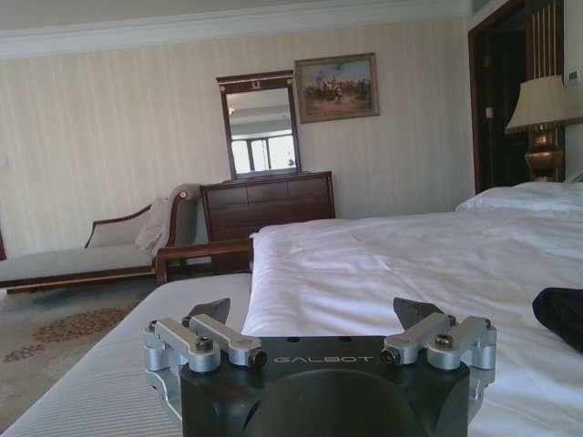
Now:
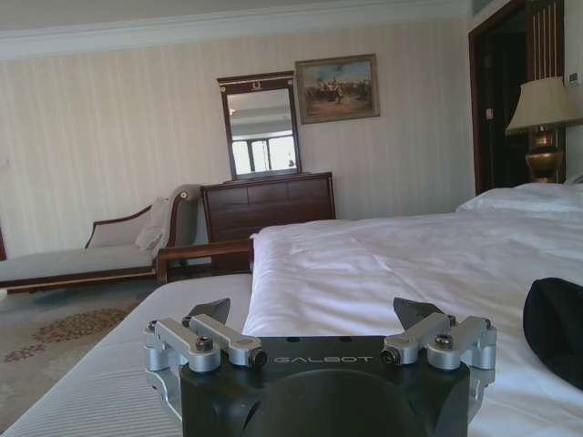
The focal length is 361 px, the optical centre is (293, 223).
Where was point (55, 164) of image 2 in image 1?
[54, 164]
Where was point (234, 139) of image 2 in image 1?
[234, 139]
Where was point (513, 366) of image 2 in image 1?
[513, 367]
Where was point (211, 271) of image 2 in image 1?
[211, 271]
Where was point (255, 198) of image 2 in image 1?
[255, 197]
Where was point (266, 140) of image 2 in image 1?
[265, 139]
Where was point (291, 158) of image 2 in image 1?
[290, 158]
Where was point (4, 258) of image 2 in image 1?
[3, 257]
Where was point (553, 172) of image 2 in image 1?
[553, 171]
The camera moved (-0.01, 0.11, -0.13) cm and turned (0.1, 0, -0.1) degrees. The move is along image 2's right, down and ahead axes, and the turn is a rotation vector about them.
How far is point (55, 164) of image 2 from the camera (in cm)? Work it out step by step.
In image 1: (54, 164)
Lens distortion: small
Without the rotation = (54, 164) rotated by (-0.1, 0, 0.1) degrees = (54, 164)
Shift in x = 54 − 55 = -1 px, too small to triangulate
Estimated depth ≈ 350.9 cm
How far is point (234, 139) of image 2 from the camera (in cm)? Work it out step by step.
In image 1: (234, 139)
Lens distortion: small
Without the rotation = (234, 139) rotated by (-0.1, 0, 0.1) degrees = (234, 140)
Shift in y = 140 − 139 = 1 px, too small to triangulate
Estimated depth ≈ 352.4 cm
